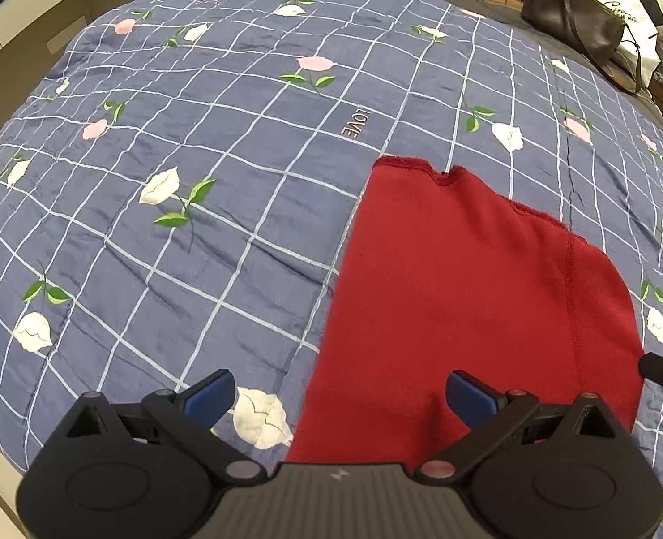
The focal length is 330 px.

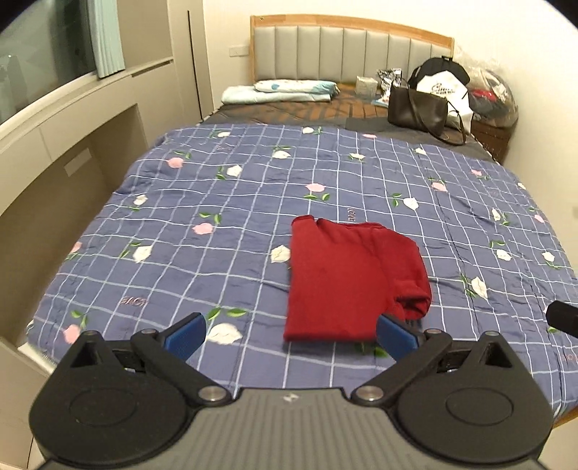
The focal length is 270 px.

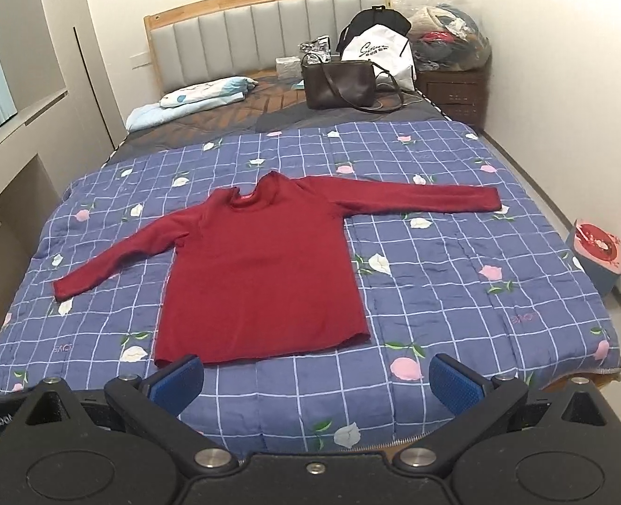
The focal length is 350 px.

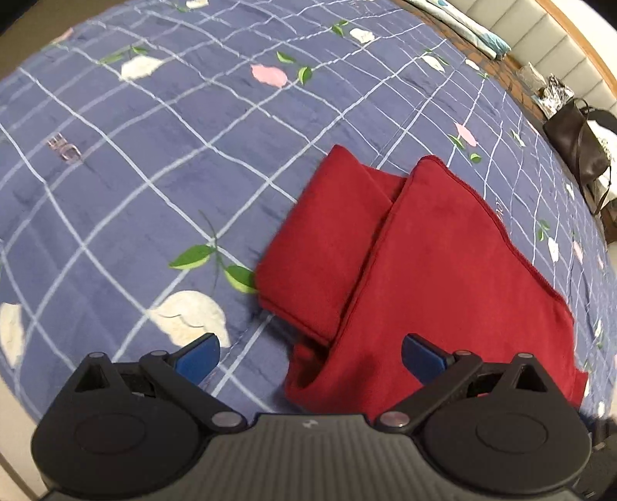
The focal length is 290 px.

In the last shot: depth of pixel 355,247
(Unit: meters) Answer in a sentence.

It's 0.204 metres away.

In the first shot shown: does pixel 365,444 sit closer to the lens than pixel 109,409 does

No.

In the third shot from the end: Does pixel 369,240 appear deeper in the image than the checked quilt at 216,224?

No.

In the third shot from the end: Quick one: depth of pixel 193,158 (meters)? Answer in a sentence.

Its depth is about 0.786 metres.

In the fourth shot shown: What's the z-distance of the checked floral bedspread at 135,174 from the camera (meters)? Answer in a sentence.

I'd estimate 0.184 metres.

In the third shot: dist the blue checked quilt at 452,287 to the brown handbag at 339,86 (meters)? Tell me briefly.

Best guess: 1.049 metres.

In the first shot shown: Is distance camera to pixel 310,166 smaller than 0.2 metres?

No.

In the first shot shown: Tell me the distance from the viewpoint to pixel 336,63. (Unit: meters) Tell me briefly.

Approximately 0.378 metres.

